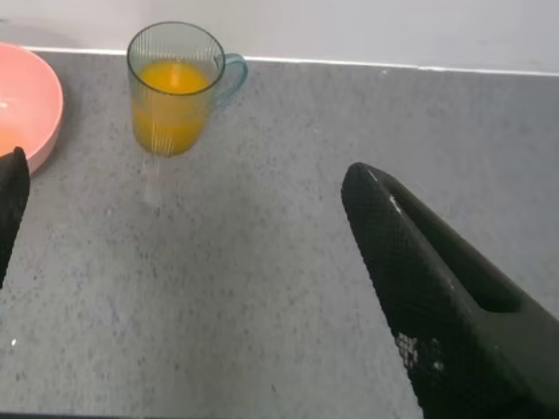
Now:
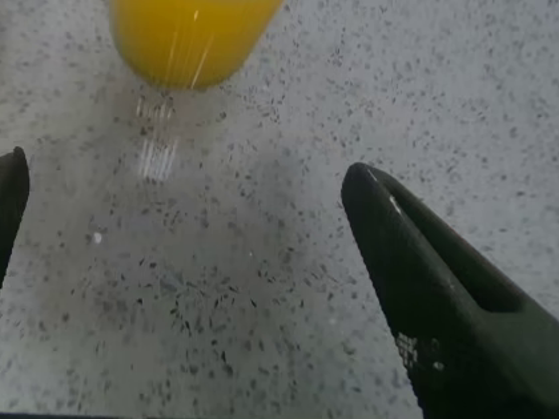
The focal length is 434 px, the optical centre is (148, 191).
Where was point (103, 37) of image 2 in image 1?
[128, 127]
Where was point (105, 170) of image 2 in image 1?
[119, 185]
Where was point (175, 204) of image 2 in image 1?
[147, 202]
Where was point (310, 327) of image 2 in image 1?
[197, 262]
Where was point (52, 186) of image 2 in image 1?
[95, 188]
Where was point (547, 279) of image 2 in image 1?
[320, 261]
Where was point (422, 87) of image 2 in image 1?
[280, 165]
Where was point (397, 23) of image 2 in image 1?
[275, 133]
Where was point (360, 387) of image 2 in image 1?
[214, 290]
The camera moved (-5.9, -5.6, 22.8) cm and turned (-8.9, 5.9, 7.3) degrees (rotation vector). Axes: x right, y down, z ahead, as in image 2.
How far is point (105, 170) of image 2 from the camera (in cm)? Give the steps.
Match in image 1: (119, 185)
Lens distortion: small
Without the rotation = (119, 185) rotated by (8.9, -5.9, -7.3) degrees = (68, 123)
Parallax in y = 123 - 170 = -47 px
Pixels from centre = 123 - 191 = -68 px
Depth = (focal length * move down - pixels from centre * move ahead) / parallax = (434 * (-5.6) - (-68) * 22.8) / (-47) = (-2430.4 - (-1550.4)) / (-47) = -880 / (-47) = 18.7 cm
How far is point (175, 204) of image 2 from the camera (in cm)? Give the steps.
Match in image 1: (147, 202)
Lens distortion: small
Without the rotation = (147, 202) rotated by (8.9, -5.9, -7.3) degrees = (99, 137)
Parallax in x = 99 - 175 = -76 px
Pixels from centre = 99 - 148 = -49 px
Depth = (focal length * move right - pixels from centre * move ahead) / parallax = (434 * (-5.9) - (-49) * 22.8) / (-76) = (-2560.6 - (-1117.2)) / (-76) = -1443.4 / (-76) = 19.0 cm
